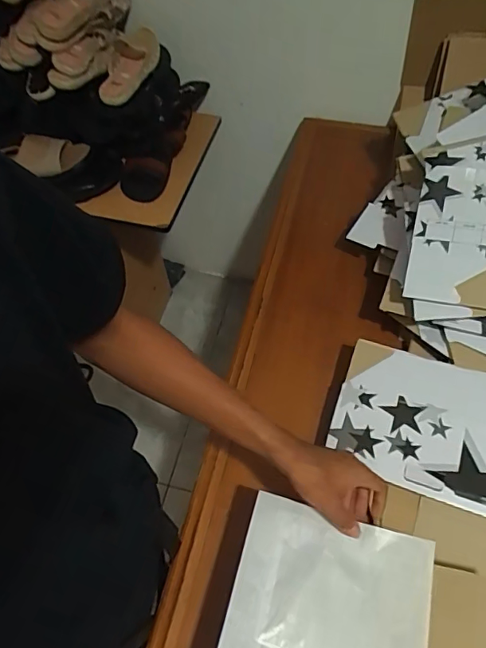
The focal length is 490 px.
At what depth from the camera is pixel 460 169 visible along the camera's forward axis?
2.343ft

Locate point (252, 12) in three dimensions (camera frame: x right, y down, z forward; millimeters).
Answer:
(21, -660, 1027)

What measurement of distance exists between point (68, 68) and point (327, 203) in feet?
1.894

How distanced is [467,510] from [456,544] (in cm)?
4.8

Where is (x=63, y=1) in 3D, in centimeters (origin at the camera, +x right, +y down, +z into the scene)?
(-33.4, -59.9, 90.2)

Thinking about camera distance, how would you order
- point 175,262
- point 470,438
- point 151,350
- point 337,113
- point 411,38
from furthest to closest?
point 175,262
point 337,113
point 411,38
point 470,438
point 151,350

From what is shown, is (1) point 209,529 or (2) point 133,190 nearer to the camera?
(1) point 209,529

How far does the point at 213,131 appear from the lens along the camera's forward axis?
119.8 centimetres

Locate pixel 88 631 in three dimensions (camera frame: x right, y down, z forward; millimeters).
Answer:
(-119, 236, 372)

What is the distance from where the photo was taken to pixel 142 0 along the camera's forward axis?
110.8cm

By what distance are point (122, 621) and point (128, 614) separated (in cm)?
1.2

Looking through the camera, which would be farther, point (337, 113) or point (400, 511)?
point (337, 113)

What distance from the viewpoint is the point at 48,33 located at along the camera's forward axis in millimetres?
870

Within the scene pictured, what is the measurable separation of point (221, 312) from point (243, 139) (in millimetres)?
658

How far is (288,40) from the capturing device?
1050mm

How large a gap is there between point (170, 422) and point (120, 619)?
1.075 meters

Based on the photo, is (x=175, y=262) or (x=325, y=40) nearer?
(x=325, y=40)

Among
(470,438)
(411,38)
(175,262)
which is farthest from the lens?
(175,262)

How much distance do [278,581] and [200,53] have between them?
1136mm

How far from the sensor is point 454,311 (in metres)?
0.705

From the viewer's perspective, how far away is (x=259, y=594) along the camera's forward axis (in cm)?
53.5

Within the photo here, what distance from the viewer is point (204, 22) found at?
110.5cm

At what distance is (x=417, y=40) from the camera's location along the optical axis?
98.6 cm
